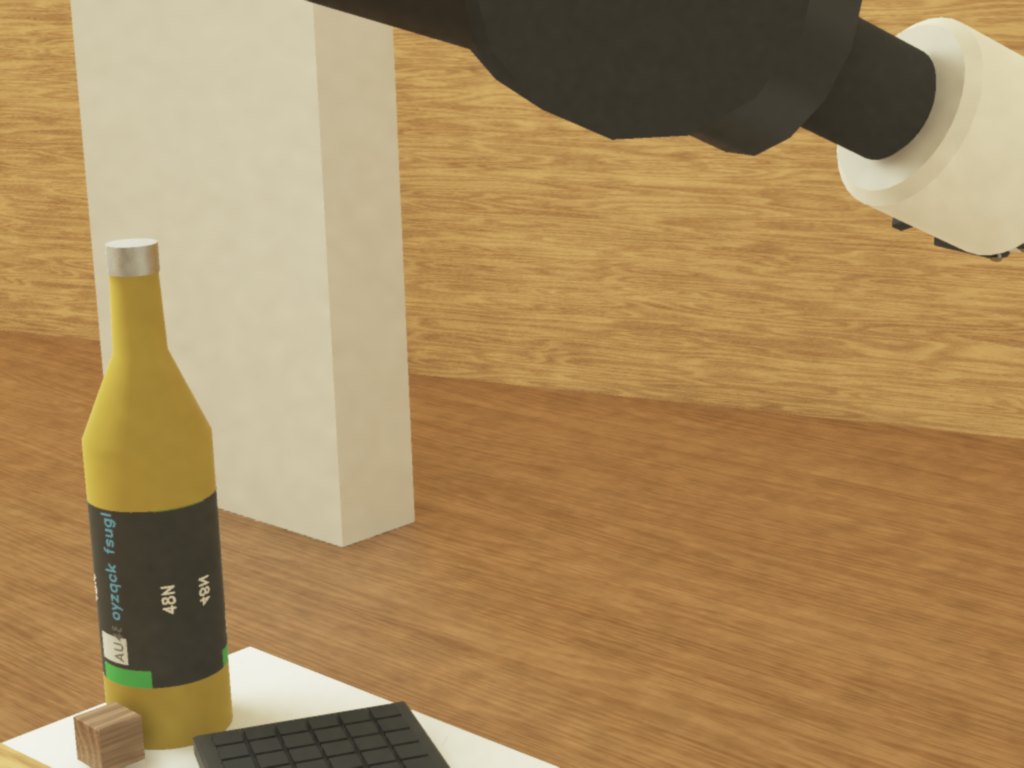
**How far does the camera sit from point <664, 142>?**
159.2 in

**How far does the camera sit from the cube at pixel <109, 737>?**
41.0 in

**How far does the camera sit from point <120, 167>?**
137.5 in

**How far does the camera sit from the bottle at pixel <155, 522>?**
40.9 in

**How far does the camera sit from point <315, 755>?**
40.0 in

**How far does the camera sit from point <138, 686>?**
41.9 in

